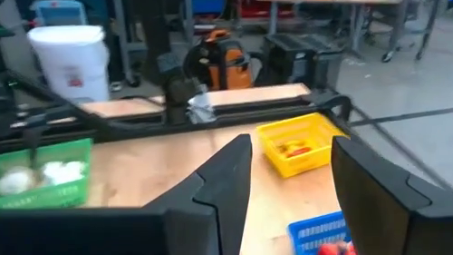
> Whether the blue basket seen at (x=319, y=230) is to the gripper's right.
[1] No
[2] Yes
2
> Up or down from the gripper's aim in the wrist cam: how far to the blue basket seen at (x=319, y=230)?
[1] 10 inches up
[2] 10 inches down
2
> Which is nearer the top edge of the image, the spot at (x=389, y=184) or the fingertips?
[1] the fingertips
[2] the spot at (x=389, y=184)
1
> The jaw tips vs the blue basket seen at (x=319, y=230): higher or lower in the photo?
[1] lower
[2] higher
2
